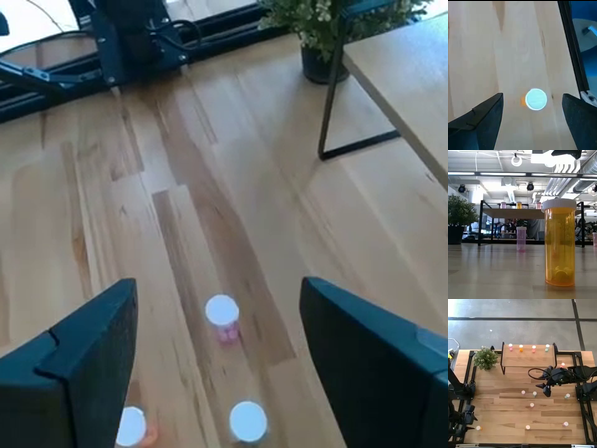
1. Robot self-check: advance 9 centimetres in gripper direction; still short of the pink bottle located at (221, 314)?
yes
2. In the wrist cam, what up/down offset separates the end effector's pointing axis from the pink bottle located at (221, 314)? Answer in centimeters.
To line the gripper up with the pink bottle located at (221, 314) in its own frame, it must move 13.0 centimetres down.
